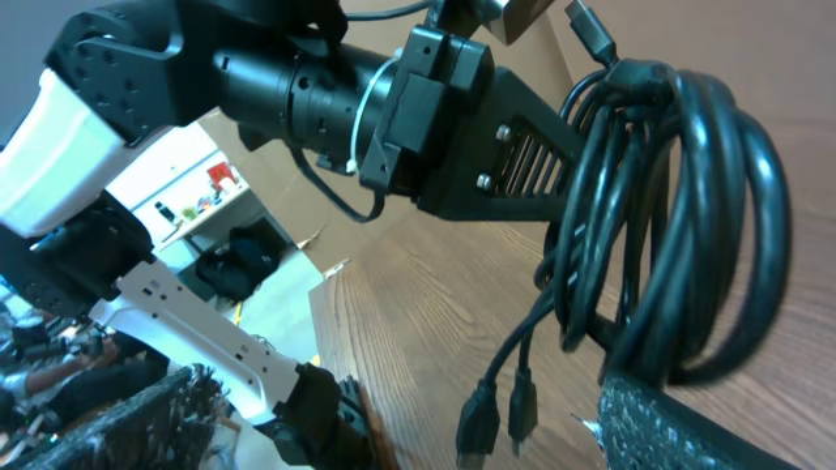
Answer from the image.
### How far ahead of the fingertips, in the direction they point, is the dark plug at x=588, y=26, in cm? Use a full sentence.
The axial distance from the jaws to the dark plug at x=588, y=26 is 14.5 cm.

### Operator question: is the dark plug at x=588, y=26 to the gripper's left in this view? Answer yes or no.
no

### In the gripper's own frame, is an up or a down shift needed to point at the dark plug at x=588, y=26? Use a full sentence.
For pointing at the dark plug at x=588, y=26, the required vertical shift in the tool frame is up.

